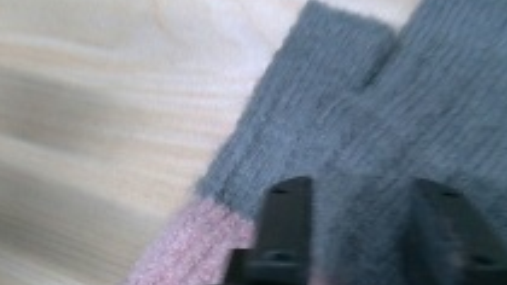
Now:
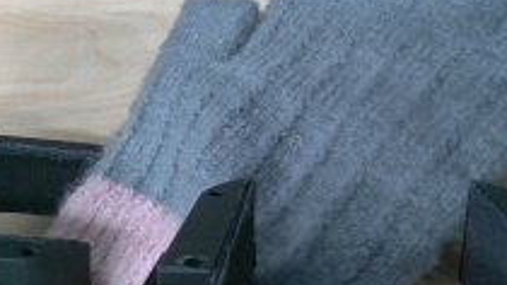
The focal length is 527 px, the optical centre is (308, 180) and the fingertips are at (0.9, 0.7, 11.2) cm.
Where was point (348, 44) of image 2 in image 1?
[502, 106]
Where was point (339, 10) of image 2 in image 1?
[487, 63]
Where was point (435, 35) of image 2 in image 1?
out of view
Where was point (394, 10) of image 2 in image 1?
out of view
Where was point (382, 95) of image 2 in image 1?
out of view
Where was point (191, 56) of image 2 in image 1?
[317, 77]
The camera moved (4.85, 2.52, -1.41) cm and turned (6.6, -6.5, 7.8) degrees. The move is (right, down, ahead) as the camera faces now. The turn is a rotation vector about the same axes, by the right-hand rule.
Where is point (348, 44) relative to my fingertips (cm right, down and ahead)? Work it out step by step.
In image 1: (502, 106)
Lens distortion: small
Without the rotation = (502, 106) rotated by (-6.6, 6.5, -7.8) degrees = (562, 134)
Disparity in x = 562 - 348 = 214 px
Pixels from centre = 562 - 308 = 254 px
Depth = (focal length * move right - pixels from centre * move ahead) / disparity = (527 * 4.85 - 254 * (-1.41)) / 214 = (2555.95 - (-358.14)) / 214 = 2914.09 / 214 = 13.6 cm
Right of the camera = (x - centre x) * depth / focal length = (348 - 308) * 13.6 / 527 = 1.0 cm
Down from the camera = (y - centre y) * depth / focal length = (44 - 180) * 13.6 / 527 = -3.5 cm
From the fingertips = (right, down, depth) - fingertips = (1.0, -3.5, 13.6) - (0.9, 0.7, 11.2) = (0.1, -4.2, 2.4) cm
Between the fingers? no
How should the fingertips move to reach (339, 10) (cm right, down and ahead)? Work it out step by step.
In image 1: (487, 63)
Lens distortion: small
Without the rotation = (487, 63) rotated by (-6.6, 6.5, -7.8) degrees = (538, 94)
Disparity in x = 538 - 339 = 199 px
Pixels from centre = 538 - 308 = 230 px
Depth = (focal length * move right - pixels from centre * move ahead) / disparity = (527 * 4.85 - 230 * (-1.41)) / 199 = (2555.95 - (-324.3)) / 199 = 2880.25 / 199 = 14.5 cm
Right of the camera = (x - centre x) * depth / focal length = (339 - 308) * 14.5 / 527 = 0.9 cm
Down from the camera = (y - centre y) * depth / focal length = (10 - 180) * 14.5 / 527 = -4.7 cm
From the fingertips = (right, down, depth) - fingertips = (0.9, -4.7, 14.5) - (0.9, 0.7, 11.2) = (0.0, -5.4, 3.3) cm
Between the fingers? no
